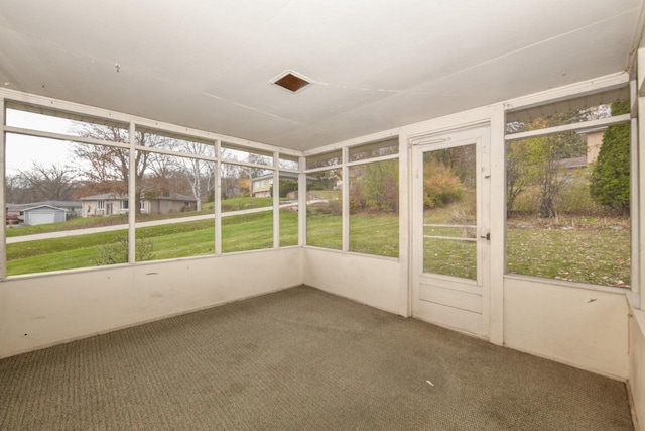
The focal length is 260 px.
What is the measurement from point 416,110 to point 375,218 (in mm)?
2054

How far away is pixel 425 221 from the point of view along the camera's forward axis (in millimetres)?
3480

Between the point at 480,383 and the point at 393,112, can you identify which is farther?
the point at 393,112

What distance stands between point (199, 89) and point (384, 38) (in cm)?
181

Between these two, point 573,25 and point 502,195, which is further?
point 502,195

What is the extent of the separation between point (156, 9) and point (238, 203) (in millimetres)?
3826

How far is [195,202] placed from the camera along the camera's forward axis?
456 centimetres

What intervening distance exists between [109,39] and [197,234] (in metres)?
3.82

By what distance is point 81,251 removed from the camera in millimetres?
3375

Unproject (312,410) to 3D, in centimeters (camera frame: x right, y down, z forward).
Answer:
(-7, 139, 184)

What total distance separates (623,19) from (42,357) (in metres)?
5.31

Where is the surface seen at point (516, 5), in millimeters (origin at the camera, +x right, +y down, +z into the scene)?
(1118, -1209, 1481)

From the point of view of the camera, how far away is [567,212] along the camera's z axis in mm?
2527

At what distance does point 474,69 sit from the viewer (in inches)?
84.1

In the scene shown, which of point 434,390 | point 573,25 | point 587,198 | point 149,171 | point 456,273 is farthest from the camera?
point 149,171

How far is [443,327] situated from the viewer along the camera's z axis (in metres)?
3.23

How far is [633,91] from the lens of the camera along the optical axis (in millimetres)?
2123

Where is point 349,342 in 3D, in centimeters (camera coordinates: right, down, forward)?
(29, 140, 282)

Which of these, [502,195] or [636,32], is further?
[502,195]

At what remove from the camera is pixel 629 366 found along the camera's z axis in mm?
2121

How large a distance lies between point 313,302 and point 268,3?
370cm

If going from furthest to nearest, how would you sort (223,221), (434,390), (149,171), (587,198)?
(223,221) → (149,171) → (587,198) → (434,390)

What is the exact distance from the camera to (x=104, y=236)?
11.8ft
